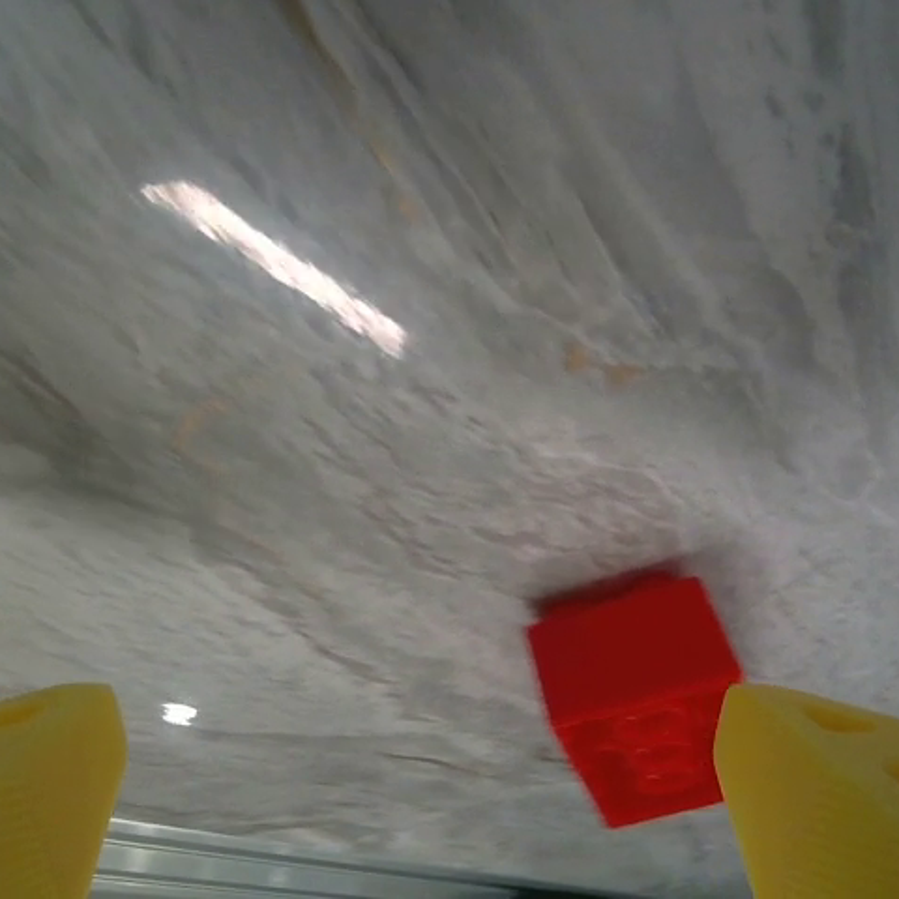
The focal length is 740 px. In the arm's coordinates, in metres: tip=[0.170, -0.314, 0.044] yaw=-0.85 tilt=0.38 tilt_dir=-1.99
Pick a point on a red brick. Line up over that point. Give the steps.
Red brick: at (637, 692)
Where the gripper would land: (385, 537)
Offset right in the image: about 0.037 m
Offset up in the image: about -0.019 m
Image right, in the arm's axes = (cos(yaw), sin(yaw)) = (cos(-0.85), sin(-0.85)) = (0.660, -0.751)
Image up, in the arm's axes = (-sin(yaw), cos(yaw)) = (0.751, 0.660)
Move = offset right * image right + offset up * image up = 0.037 * (0.660, -0.751) + (-0.019) * (0.751, 0.660) = (0.010, -0.040) m
New position = tip + move = (0.170, -0.314) + (0.010, -0.040) = (0.180, -0.354) m
Distance to move = sqrt(0.010^2 + (-0.040)^2) = 0.041 m
Lined up before the move (within 0.02 m)? 0.041 >= 0.02, so no
